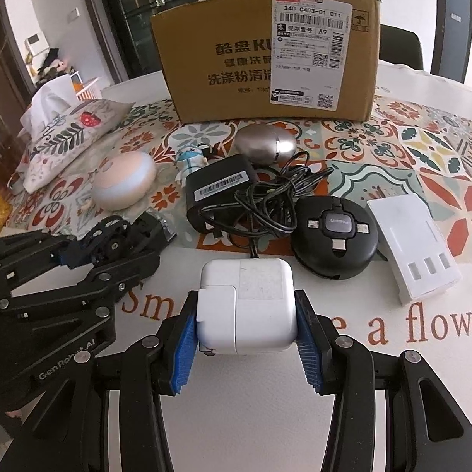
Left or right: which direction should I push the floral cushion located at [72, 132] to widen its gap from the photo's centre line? Left.
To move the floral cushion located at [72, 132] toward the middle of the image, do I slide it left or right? Right.
